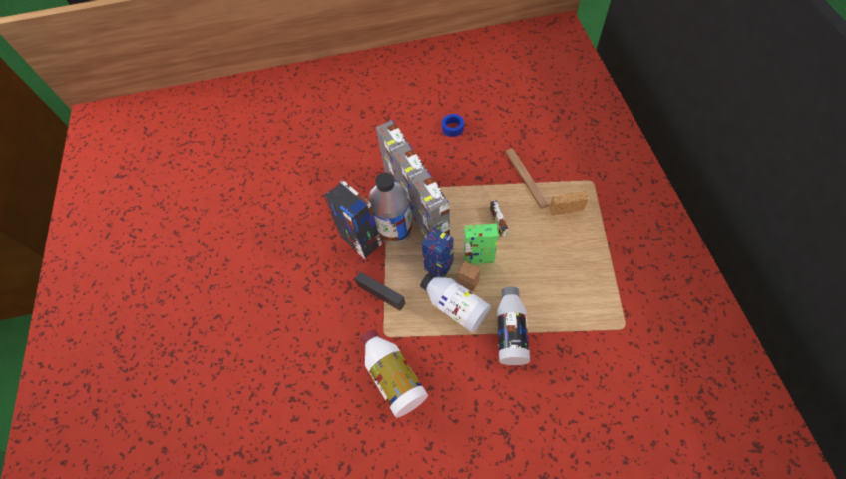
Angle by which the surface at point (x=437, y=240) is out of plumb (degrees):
90
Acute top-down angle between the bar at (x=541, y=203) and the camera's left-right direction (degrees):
68
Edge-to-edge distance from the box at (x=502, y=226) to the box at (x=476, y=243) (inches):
1.4
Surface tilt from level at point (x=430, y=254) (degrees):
89
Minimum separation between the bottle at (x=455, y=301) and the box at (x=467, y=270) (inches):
0.4
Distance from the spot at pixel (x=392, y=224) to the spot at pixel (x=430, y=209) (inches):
3.8
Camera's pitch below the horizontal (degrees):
61
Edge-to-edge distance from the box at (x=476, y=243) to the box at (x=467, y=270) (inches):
0.7
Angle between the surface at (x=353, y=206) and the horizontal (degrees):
0
